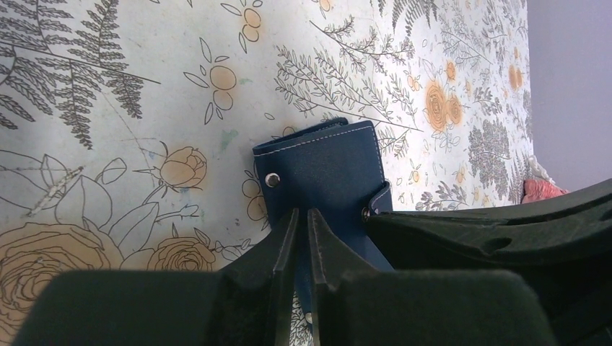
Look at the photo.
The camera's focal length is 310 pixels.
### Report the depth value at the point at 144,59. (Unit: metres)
That's 0.115 metres.

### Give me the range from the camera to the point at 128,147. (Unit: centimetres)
It's about 11.0 centimetres away.

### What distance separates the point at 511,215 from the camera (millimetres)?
The camera is 113 millimetres from the point at 511,215.

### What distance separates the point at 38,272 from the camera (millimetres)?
I'd estimate 92 millimetres.

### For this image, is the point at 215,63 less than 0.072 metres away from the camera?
No

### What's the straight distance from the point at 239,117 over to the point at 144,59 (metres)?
approx 0.043 metres

